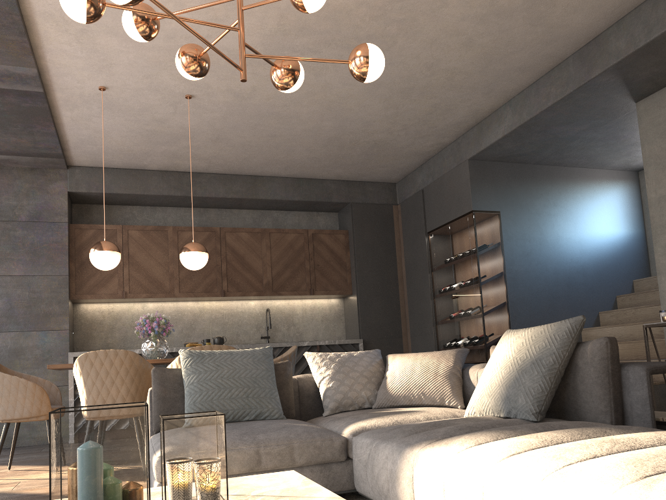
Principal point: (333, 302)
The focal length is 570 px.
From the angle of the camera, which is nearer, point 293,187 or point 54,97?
point 54,97

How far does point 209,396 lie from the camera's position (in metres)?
2.94

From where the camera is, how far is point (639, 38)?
410 centimetres

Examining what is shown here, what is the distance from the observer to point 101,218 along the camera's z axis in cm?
697

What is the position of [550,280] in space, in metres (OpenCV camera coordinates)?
(2.40, -0.24, 6.35)

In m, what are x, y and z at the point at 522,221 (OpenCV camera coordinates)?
(2.09, -0.89, 6.32)

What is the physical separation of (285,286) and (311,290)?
35 centimetres

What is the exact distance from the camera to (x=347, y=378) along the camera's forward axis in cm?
334

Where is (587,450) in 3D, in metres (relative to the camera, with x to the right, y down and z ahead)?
(0.68, 0.39, 1.53)

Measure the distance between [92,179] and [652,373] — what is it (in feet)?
20.0

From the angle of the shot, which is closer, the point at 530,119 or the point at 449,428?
the point at 449,428

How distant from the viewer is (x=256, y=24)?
4.04 m

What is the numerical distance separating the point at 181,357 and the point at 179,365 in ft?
2.86

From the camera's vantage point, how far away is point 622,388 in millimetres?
2219

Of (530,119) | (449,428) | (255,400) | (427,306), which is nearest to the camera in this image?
(449,428)

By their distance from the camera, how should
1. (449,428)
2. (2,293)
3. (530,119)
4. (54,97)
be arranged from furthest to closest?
1. (2,293)
2. (530,119)
3. (54,97)
4. (449,428)

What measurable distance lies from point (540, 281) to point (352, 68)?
412cm

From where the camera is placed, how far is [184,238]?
6925 millimetres

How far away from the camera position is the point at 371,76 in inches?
116

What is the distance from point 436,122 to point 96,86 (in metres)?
3.24

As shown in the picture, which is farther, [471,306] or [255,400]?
[471,306]

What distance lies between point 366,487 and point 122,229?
5.29 meters

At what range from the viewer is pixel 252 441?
2.50 metres
